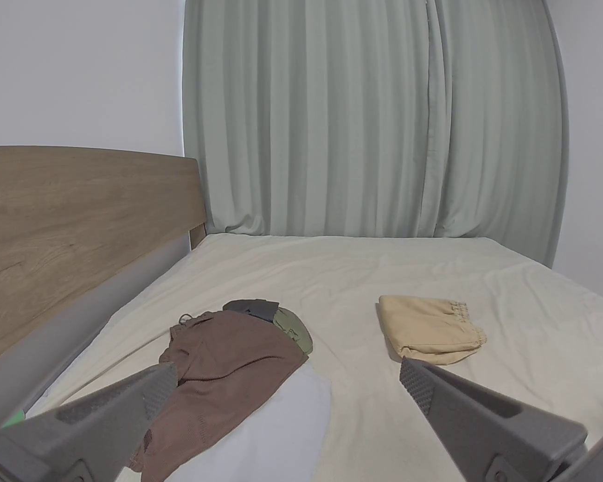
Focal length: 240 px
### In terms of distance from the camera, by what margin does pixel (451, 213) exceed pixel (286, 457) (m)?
Around 1.221 m

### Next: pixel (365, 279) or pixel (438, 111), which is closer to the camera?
Pixel (365, 279)

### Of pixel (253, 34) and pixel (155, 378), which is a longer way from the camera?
Pixel (253, 34)

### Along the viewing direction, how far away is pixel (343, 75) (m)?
Around 1.225 m

